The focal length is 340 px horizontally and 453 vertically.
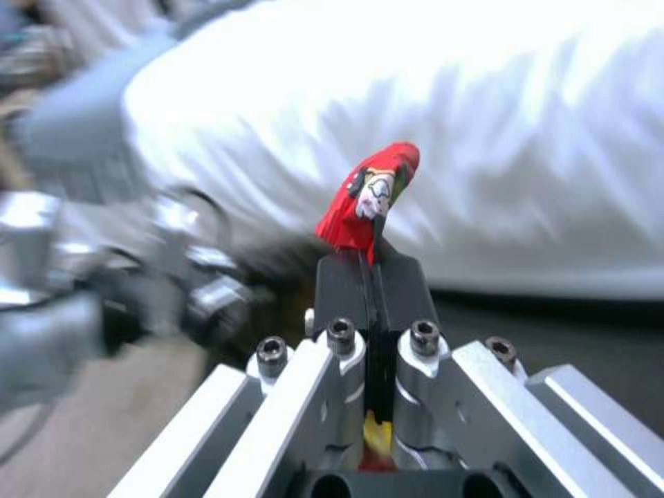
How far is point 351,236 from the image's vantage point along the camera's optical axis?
130 millimetres

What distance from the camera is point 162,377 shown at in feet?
3.082

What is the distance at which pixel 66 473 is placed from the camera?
0.838 meters

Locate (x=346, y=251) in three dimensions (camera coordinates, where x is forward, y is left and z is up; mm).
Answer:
(130, -4, -2)

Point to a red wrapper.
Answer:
[371,194]

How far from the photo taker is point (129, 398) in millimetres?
930

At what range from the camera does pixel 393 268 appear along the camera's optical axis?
0.122 m

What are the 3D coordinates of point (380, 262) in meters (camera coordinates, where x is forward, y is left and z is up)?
(0.125, -0.016, -0.005)

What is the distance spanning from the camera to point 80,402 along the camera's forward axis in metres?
0.970

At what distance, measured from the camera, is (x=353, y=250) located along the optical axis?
0.130 m

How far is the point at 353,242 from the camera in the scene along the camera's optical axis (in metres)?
0.131
